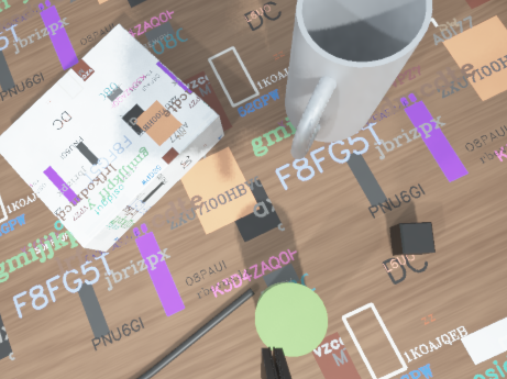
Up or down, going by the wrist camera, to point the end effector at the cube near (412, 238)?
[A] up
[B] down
[A] up
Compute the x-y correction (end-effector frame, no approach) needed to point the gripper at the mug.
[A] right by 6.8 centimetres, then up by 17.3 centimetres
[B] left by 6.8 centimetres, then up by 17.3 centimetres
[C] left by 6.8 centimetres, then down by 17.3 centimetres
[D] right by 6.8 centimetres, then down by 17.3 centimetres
[A] right by 6.8 centimetres, then up by 17.3 centimetres
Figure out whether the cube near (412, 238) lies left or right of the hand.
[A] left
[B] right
[B] right
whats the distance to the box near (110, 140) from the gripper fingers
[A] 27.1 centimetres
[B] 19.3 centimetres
[B] 19.3 centimetres
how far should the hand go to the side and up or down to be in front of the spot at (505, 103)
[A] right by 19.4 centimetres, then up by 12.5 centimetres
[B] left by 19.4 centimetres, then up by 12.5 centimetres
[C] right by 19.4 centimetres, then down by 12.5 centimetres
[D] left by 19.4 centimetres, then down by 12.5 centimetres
[A] right by 19.4 centimetres, then up by 12.5 centimetres
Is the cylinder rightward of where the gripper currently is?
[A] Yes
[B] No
[A] Yes
